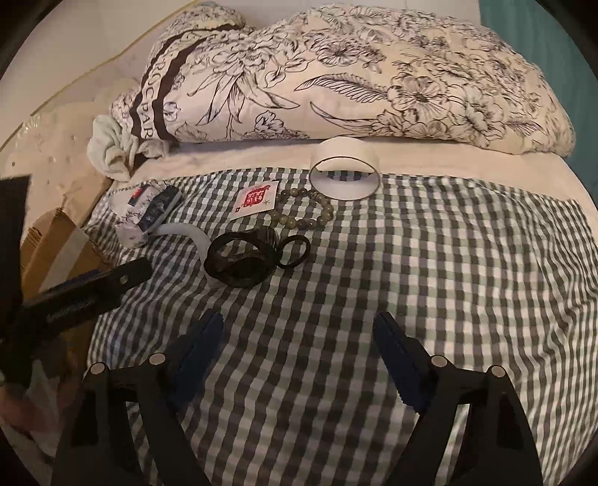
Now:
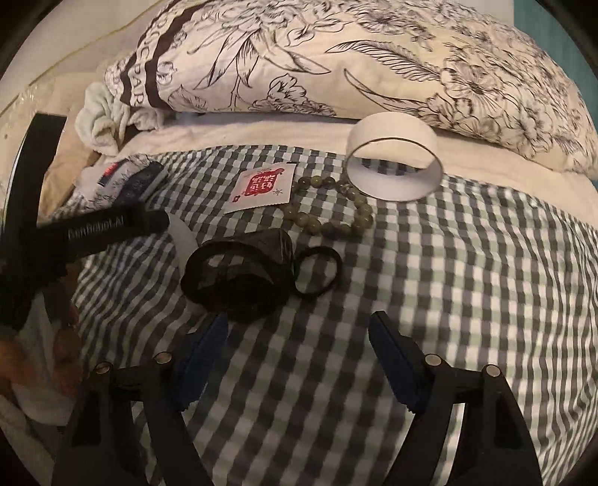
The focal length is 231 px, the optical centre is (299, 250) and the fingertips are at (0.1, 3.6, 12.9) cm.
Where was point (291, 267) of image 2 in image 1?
[277, 250]
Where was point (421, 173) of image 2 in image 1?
[370, 176]
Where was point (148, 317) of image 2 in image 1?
[178, 295]
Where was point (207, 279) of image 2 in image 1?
[221, 262]
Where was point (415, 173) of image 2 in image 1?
[366, 177]
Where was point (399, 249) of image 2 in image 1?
[351, 231]
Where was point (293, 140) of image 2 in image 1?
[277, 161]
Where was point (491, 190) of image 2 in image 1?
[431, 180]
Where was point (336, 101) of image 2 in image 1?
[307, 127]
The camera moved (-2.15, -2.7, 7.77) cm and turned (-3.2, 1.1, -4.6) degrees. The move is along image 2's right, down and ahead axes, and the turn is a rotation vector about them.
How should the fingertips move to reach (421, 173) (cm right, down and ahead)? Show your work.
Same point in image 1: (370, 176)
Lens distortion: too large to triangulate
Depth: about 18.2 cm
Right of the camera: about 11.2 cm
Down from the camera: about -7.1 cm
Offset = (right, down, depth) - fingertips = (11.2, -7.1, 18.2) - (0.1, 3.6, 12.9) = (11.1, -10.7, 5.3) cm
Between the fingers? no
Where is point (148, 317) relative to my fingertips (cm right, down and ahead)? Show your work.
Same point in image 1: (178, 295)
Lens distortion: too large to triangulate
Depth: about 14.7 cm
Right of the camera: about -11.7 cm
Down from the camera: about 5.2 cm
Offset = (right, down, depth) - fingertips = (-11.7, 5.2, 14.7) - (0.1, 3.6, 12.9) = (-11.8, 1.6, 1.8) cm
Between the fingers? no
